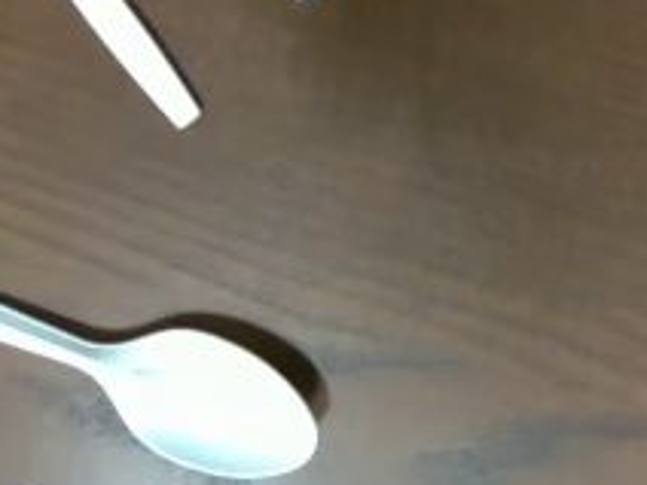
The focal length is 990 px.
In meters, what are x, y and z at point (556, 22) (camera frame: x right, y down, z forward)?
(0.071, -0.066, 0.291)

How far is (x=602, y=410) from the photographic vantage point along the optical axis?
30.0cm

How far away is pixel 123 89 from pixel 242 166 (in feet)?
0.136

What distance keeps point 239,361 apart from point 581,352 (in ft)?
0.333

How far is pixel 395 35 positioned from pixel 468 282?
0.077 m

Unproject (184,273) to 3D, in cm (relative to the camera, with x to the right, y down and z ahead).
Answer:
(-4.0, 0.8, 30.0)

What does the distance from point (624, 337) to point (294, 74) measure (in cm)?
12.7

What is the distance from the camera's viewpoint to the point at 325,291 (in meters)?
0.299

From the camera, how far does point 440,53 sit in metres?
0.293

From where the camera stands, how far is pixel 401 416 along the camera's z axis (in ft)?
0.989

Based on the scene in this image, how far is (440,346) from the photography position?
0.300 metres

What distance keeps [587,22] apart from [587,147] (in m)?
0.038

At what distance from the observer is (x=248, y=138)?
0.296 metres

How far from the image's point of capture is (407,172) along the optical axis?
0.970 feet

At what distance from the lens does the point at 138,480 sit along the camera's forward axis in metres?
0.305

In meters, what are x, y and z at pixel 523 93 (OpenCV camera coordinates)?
(0.061, -0.045, 0.293)

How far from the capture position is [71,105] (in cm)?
29.7

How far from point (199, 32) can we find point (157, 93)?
0.022m
